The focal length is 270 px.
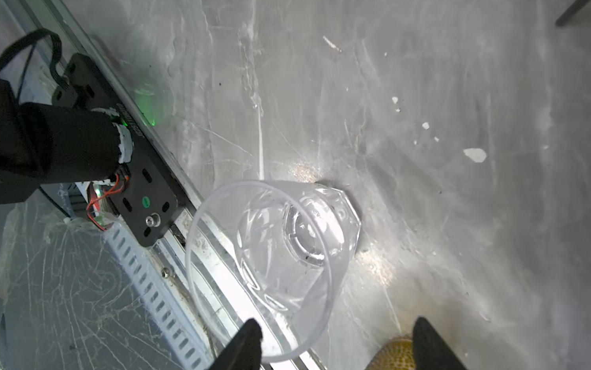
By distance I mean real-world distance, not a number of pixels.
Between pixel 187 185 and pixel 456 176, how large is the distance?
9.19 inches

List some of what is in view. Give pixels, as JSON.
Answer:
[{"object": "clear glass", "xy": [277, 246]}]

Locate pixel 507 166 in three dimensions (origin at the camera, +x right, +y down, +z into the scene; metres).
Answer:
(0.133, -0.011, 0.148)

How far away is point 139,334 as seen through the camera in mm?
309

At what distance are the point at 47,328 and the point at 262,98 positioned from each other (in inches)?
15.53

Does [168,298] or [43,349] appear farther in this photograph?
[43,349]

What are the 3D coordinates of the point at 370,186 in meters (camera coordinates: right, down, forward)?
(0.057, 0.001, 0.189)

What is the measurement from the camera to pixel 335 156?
200mm

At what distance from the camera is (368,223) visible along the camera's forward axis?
0.631 ft

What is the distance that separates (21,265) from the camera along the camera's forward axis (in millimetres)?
397

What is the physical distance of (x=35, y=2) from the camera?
348 mm

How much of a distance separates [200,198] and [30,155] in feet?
0.369

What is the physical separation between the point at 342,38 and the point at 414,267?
0.163 meters

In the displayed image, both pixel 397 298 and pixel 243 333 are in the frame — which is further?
pixel 397 298

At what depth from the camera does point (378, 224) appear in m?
0.189

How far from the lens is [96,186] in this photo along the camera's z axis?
0.308 meters

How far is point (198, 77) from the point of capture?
0.253 meters

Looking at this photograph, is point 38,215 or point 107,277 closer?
point 107,277
